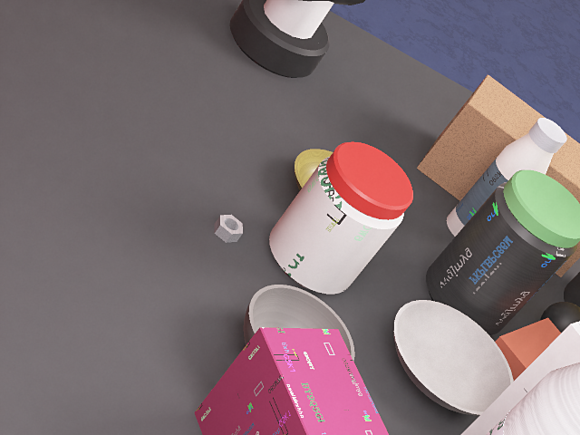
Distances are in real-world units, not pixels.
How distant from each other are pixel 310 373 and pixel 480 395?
258 millimetres

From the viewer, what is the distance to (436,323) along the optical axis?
1.014m

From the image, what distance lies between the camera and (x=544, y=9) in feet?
12.823

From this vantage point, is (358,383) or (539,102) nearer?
(358,383)

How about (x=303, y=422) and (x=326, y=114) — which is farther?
(x=326, y=114)

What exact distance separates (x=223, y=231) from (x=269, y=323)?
89mm

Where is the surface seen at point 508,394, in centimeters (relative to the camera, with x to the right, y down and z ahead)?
(14.6, 11.8, 85.0)

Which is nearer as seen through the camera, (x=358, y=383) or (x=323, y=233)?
(x=358, y=383)

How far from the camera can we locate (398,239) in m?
1.092

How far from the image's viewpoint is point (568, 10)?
400.7 centimetres

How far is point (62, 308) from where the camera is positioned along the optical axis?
32.96 inches

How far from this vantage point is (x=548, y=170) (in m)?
1.141

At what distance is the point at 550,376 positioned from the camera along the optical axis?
0.721m

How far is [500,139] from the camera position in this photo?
1.145m

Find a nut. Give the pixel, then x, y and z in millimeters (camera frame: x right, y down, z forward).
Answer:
[228, 228], at (-46, 9, 967)

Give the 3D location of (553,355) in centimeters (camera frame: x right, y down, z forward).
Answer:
(17.0, 8.9, 82.3)

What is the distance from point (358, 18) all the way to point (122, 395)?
2515 millimetres

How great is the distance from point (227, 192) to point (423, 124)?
30.9 centimetres

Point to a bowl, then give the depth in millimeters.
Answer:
(449, 357), 1007 millimeters
